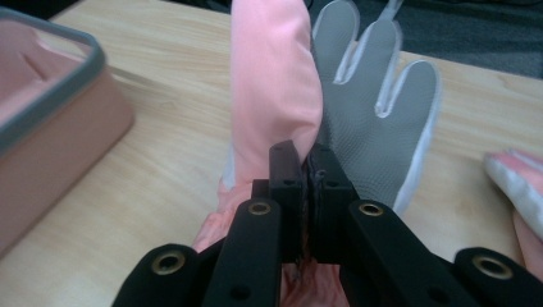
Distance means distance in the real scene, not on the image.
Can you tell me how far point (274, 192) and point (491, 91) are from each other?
330 millimetres

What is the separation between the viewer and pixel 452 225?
0.217m

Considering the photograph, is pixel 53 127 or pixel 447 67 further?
pixel 447 67

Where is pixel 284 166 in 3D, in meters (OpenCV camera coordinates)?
(0.004, 0.004, 0.086)

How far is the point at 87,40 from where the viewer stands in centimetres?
24.7

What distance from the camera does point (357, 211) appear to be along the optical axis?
70 mm

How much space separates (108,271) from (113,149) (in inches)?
4.92

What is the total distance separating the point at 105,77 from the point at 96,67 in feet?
0.051

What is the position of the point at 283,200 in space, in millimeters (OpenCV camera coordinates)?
(3, 13, 77)

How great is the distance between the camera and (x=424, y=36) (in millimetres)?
1348

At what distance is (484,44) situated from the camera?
128.5 centimetres

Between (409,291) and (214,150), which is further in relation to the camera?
(214,150)

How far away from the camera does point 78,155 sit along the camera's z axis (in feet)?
0.831

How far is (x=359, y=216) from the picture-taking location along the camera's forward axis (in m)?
0.068

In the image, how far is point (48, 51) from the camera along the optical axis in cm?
30.8

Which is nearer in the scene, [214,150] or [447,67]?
[214,150]

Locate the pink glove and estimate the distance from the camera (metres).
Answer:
(275,83), 0.104 metres

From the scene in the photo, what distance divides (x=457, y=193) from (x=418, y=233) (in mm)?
53
